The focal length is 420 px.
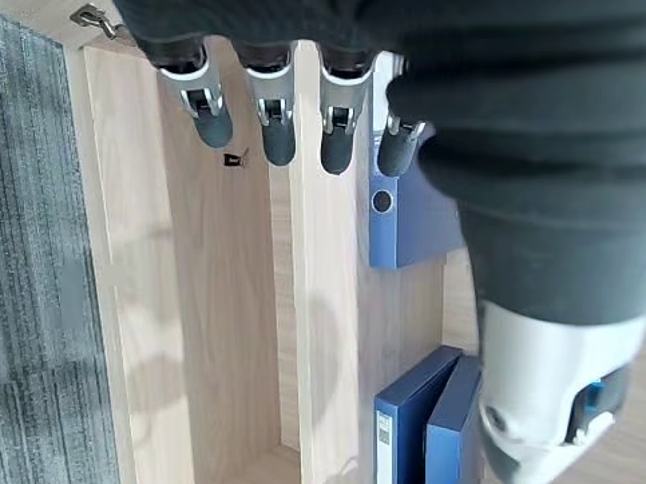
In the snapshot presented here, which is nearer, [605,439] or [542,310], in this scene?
[542,310]

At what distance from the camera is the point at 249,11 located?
0.070 m

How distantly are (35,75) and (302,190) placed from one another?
1.489ft

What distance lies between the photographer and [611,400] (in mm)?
75

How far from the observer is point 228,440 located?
794 mm

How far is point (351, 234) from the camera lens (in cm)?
45.1

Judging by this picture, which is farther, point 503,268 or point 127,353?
point 127,353

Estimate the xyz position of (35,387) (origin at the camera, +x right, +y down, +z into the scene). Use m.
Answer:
(-0.420, 0.212, 0.585)

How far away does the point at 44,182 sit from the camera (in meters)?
0.586

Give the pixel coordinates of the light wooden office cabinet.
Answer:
(205, 322)

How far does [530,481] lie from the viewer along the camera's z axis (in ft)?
0.285

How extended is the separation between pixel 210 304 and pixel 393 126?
65.1 centimetres

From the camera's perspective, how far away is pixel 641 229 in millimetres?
57

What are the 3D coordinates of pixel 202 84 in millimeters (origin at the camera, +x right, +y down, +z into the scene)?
(-39, -50, 136)

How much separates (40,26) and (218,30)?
1.993 feet

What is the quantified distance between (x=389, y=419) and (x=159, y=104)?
1.847 ft

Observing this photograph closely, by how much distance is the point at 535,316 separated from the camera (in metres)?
0.070

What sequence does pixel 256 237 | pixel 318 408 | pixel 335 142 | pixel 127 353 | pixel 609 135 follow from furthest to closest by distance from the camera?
1. pixel 256 237
2. pixel 127 353
3. pixel 318 408
4. pixel 335 142
5. pixel 609 135
